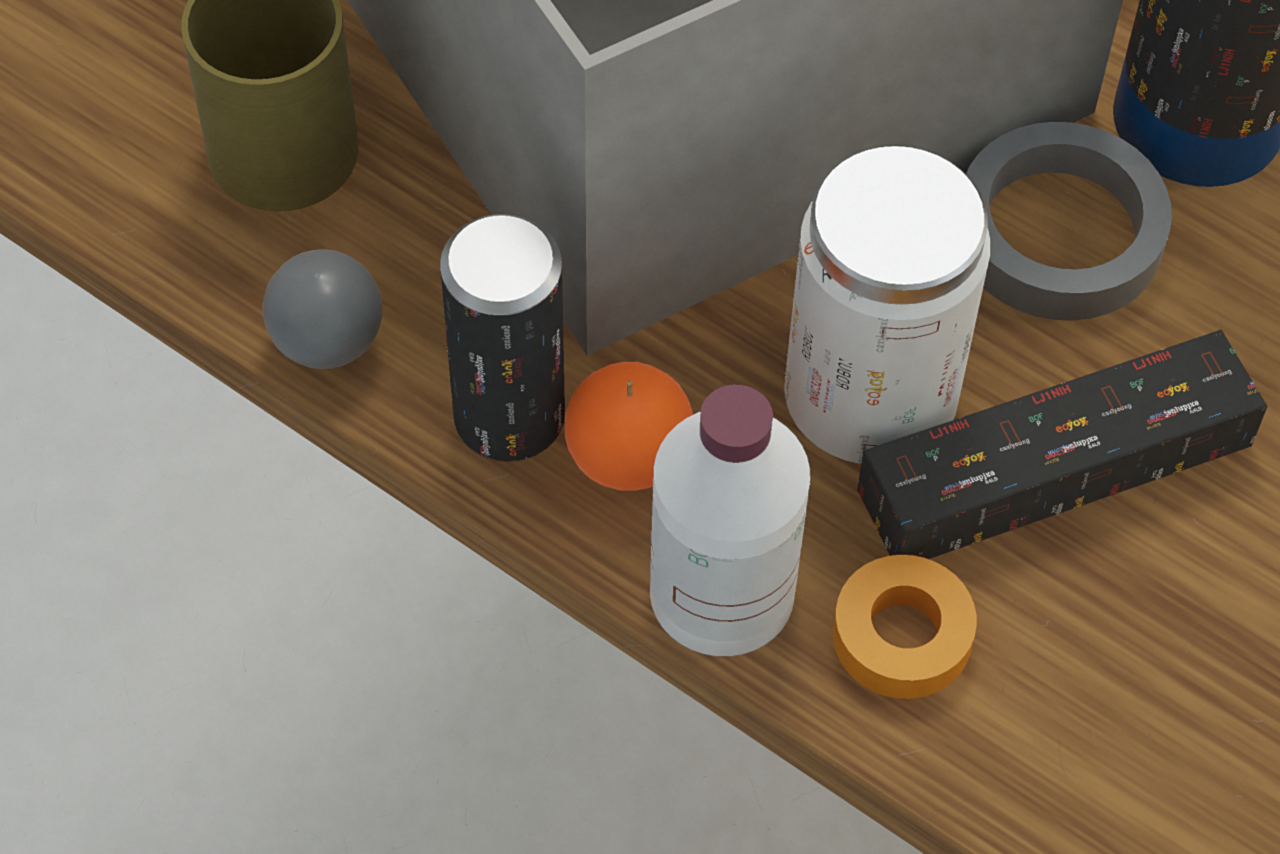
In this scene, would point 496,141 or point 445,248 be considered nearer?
point 445,248

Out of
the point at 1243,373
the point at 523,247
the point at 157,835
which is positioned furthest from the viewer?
the point at 157,835

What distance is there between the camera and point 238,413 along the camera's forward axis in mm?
2352

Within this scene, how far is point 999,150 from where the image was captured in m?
1.358

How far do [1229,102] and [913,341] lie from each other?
0.786 feet

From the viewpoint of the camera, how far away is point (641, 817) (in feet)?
7.096

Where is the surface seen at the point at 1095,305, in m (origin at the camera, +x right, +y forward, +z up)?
(0.221, 1.325, 0.059)

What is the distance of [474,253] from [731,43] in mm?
144

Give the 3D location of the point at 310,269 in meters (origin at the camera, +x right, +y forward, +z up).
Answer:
(-0.154, 1.276, 0.074)

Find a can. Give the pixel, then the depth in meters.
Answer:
(504, 336), 1.192 meters

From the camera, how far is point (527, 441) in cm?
127.1

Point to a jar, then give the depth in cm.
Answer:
(884, 299), 117.1 cm

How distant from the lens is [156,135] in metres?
1.386

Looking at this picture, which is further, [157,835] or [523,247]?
[157,835]

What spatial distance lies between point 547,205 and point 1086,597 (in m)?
0.308

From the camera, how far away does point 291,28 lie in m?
1.353

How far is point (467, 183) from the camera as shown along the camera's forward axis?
1.373 m

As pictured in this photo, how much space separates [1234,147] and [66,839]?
3.891 ft

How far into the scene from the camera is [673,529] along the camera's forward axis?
1.159 metres
